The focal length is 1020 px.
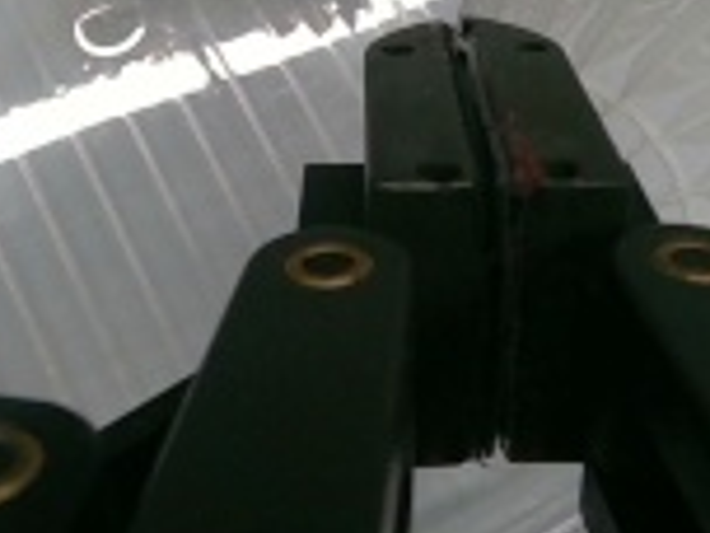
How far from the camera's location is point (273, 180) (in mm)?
191

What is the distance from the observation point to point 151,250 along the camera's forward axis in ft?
0.614

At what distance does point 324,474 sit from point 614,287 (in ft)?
0.100

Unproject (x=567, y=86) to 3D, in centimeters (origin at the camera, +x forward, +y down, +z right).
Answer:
(10.7, -1.9, 2.3)

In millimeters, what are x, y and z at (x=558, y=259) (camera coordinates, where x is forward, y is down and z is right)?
(88, -1, 18)

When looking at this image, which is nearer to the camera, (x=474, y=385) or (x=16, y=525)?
(x=16, y=525)

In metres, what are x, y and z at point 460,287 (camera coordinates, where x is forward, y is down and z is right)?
(0.090, 0.002, 0.009)

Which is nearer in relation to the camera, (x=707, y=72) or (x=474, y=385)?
(x=474, y=385)

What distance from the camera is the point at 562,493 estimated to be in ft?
0.602

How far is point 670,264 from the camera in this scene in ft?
0.260

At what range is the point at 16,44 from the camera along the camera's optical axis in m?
0.193

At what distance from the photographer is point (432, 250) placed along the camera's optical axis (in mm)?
89

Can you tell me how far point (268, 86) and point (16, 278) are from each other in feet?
0.190

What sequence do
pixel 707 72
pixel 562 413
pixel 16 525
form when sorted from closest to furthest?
pixel 16 525 → pixel 562 413 → pixel 707 72

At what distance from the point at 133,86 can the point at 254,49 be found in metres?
0.024

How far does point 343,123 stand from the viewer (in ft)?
0.638

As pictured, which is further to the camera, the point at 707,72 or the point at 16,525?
the point at 707,72

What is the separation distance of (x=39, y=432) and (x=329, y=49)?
142 millimetres

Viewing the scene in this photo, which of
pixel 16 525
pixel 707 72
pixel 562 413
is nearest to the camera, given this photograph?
pixel 16 525

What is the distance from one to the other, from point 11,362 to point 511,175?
0.120m

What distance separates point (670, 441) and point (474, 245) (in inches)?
1.03

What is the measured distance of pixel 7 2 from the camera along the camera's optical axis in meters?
0.195

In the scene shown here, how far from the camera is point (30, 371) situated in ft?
0.595
